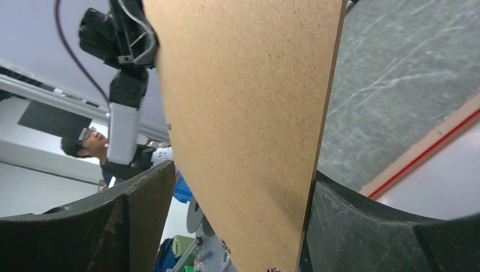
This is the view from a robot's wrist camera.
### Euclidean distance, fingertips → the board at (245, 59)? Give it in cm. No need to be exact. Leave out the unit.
6

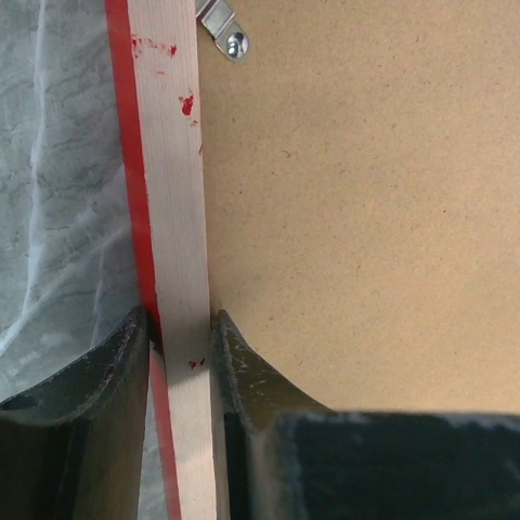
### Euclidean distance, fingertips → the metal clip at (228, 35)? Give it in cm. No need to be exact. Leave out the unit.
8

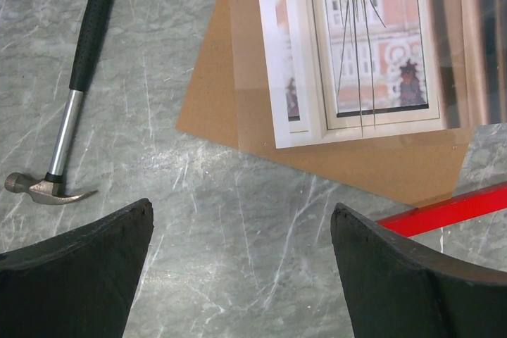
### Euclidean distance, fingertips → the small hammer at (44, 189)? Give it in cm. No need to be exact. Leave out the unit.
25

